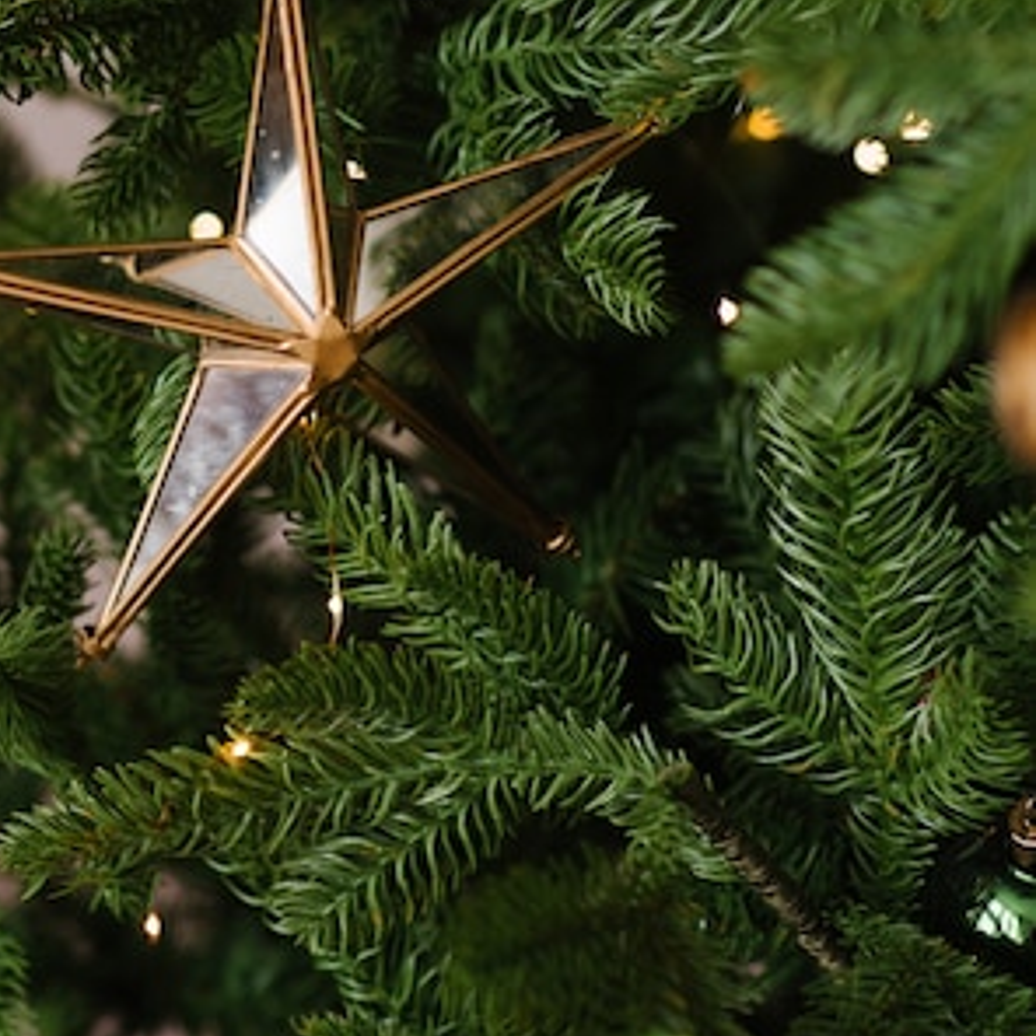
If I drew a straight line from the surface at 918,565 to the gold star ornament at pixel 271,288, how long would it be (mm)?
131 mm
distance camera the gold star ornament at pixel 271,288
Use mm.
680 mm
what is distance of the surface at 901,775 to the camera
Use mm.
649 mm
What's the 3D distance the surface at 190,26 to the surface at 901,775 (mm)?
205 mm
